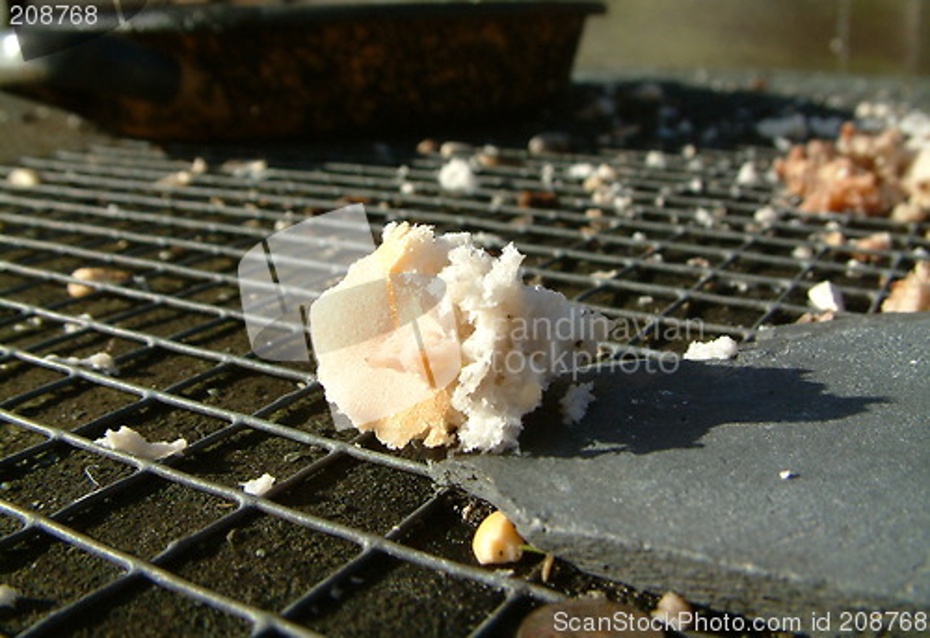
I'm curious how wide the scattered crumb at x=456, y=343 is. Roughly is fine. In reality, the scattered crumb at x=456, y=343 is 4 centimeters wide.
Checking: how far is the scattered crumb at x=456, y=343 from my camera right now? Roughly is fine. From the viewpoint of this photo, the scattered crumb at x=456, y=343 is 23 centimeters away.
